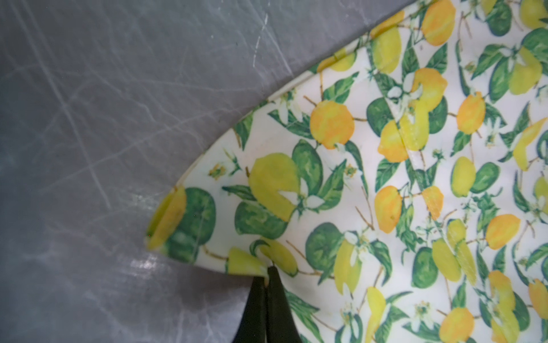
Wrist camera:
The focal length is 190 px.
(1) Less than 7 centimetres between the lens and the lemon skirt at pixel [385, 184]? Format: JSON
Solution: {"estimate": false}
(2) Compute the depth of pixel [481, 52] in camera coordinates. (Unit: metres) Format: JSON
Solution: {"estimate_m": 0.114}
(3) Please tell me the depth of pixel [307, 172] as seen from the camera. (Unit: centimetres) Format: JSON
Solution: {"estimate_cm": 9.3}
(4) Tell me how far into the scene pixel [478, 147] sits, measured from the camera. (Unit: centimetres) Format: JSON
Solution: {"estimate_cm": 12.1}
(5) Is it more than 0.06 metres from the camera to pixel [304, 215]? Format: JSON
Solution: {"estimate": true}
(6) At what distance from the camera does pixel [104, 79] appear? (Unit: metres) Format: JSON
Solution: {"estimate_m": 0.078}
